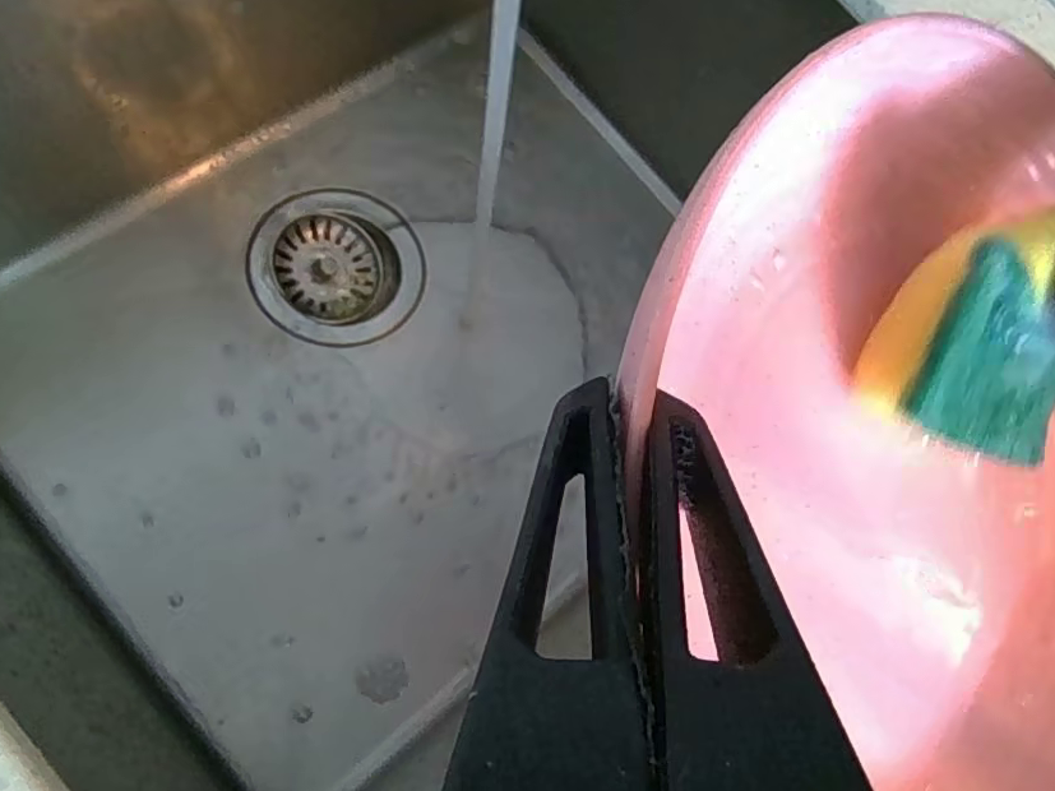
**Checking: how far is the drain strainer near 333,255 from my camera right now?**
22.4 in

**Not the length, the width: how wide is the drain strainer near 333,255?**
4.6 in

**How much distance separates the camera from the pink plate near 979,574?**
8.1 in

